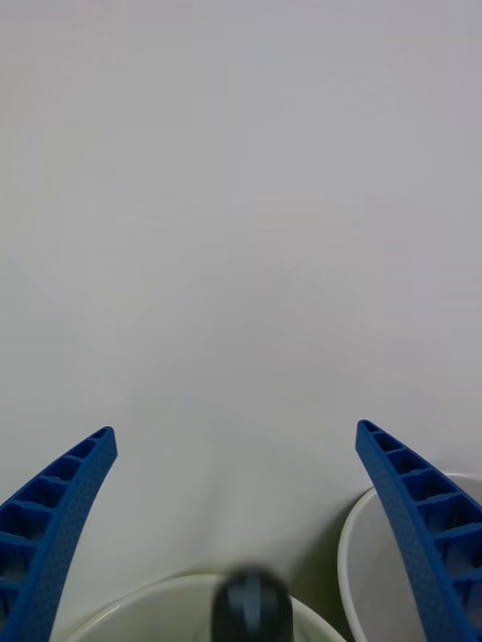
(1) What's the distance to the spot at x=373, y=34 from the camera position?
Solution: around 0.188 metres
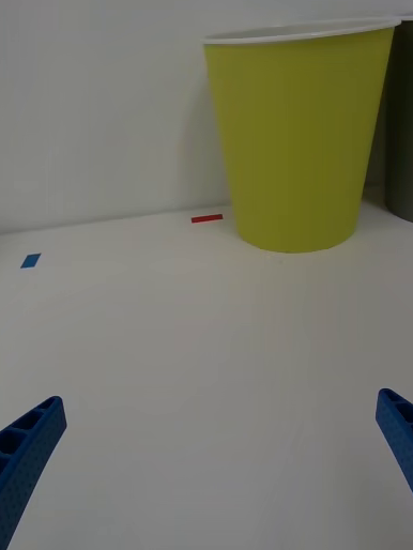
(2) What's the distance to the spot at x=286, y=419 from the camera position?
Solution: around 0.302 metres
